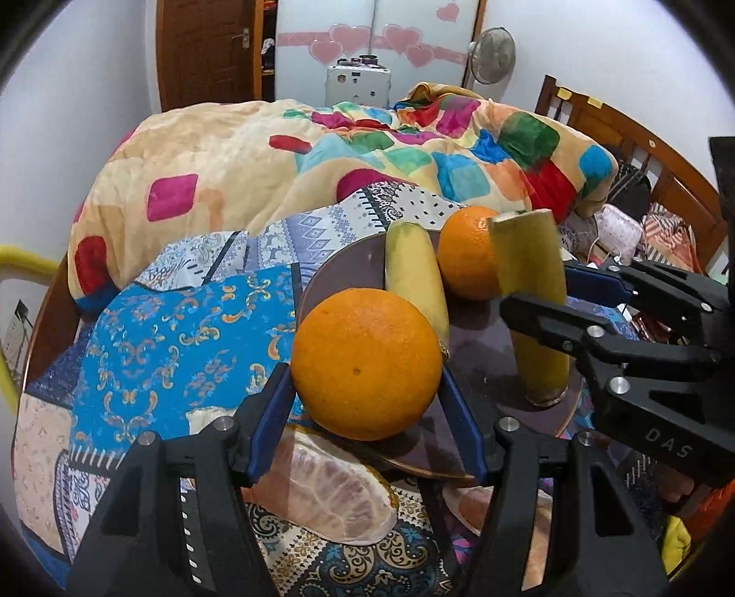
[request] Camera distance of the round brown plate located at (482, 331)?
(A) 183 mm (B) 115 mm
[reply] (A) 183 mm
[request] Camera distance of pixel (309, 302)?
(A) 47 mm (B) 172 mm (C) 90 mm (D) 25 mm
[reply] (B) 172 mm
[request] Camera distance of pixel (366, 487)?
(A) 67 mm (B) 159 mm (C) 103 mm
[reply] (C) 103 mm
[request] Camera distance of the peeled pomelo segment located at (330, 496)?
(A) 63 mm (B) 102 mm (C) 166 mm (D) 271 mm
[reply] (B) 102 mm
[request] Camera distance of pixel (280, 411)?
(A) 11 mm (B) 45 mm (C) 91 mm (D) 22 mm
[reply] (C) 91 mm
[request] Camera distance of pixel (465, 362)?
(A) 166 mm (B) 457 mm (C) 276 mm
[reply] (A) 166 mm
